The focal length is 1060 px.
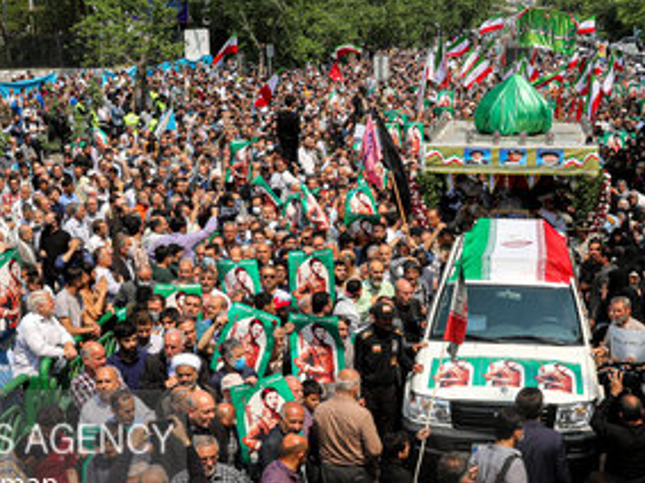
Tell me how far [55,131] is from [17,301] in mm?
19791

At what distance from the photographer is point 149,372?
27.0ft

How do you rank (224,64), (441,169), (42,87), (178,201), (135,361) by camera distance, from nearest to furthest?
(135,361) → (178,201) → (441,169) → (42,87) → (224,64)

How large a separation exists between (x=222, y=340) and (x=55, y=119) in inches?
854

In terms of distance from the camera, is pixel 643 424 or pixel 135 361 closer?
pixel 643 424

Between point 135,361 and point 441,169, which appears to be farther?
point 441,169

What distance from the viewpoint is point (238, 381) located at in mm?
7941

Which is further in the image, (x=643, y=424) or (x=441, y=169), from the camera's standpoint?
(x=441, y=169)

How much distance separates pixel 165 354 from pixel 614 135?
54.7 ft

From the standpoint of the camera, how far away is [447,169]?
17.9m

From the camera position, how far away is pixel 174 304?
10.1 meters

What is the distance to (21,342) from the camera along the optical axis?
8.82m

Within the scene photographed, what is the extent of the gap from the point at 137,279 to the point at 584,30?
96.4 feet

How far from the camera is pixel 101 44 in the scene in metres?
36.2

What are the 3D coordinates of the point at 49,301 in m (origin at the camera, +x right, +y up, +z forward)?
(-2.24, -0.49, 8.87)

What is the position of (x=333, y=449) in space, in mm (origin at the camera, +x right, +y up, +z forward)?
(84, -1430, 7373)

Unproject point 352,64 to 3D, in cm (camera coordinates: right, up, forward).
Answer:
(151, 898, 5321)

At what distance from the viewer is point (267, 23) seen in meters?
44.2

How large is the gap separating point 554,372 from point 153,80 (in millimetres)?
30901

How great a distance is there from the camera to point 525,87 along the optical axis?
20.3m

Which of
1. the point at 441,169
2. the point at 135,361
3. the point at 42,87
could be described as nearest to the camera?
the point at 135,361

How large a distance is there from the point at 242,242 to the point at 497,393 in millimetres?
4951

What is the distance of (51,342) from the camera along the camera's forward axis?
885cm
